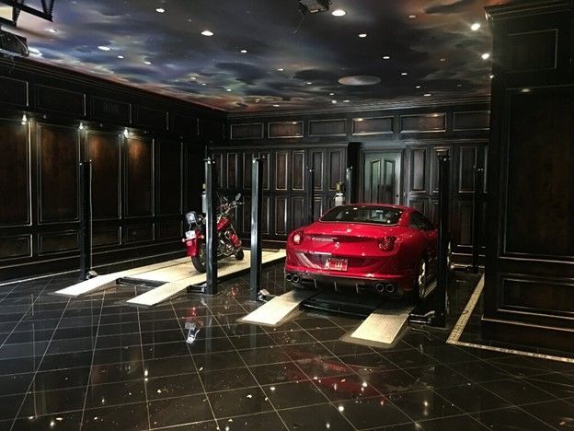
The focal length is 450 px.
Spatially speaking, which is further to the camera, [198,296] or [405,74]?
[405,74]

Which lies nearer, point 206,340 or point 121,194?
point 206,340

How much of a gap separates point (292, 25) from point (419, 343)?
3500mm

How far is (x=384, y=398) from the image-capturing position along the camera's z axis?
3027mm

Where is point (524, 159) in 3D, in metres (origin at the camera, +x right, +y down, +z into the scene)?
(2.14, -0.50, 4.09)

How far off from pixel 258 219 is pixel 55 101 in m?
4.06

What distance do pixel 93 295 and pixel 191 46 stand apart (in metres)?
3.39

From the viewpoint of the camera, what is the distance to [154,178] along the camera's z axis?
924 cm

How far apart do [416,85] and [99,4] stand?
5169mm

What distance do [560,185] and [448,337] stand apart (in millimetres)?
1686

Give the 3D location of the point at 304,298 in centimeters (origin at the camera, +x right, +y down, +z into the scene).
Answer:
(20, 100, 545)

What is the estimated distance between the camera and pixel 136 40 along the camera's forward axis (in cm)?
548

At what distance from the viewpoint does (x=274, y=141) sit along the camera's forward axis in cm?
1054

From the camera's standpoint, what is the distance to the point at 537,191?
4051 mm

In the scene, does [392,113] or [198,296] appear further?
[392,113]

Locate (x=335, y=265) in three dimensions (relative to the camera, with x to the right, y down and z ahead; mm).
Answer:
(508, 528, 4777)

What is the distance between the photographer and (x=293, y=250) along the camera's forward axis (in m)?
5.11

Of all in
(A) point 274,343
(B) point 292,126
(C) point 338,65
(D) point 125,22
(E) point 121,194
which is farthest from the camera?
(B) point 292,126

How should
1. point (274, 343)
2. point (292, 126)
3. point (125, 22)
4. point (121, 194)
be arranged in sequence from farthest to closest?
point (292, 126)
point (121, 194)
point (125, 22)
point (274, 343)

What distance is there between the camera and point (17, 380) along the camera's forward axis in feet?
10.6

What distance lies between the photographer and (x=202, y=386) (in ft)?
10.4

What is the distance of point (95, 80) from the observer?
7590 mm

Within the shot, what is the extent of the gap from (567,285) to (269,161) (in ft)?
24.1
